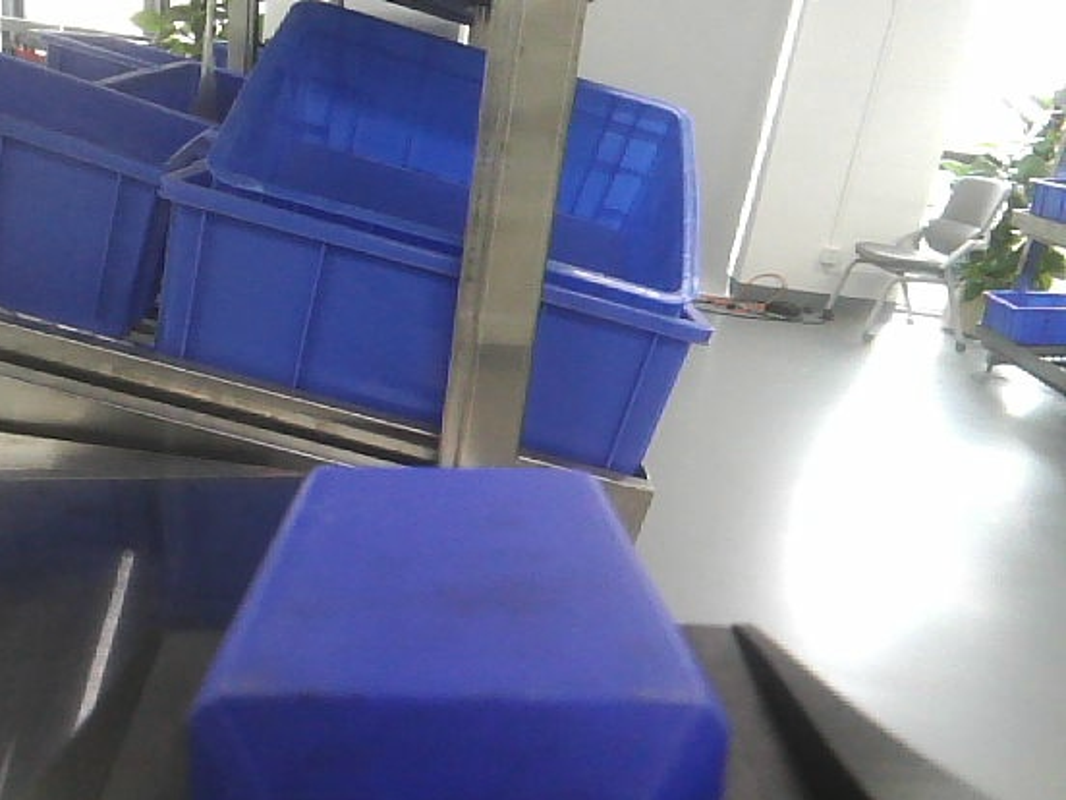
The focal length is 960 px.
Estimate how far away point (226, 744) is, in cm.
7.0
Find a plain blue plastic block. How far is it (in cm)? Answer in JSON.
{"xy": [458, 725], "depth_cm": 7.0}
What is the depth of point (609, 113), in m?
1.035
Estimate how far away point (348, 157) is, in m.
1.077
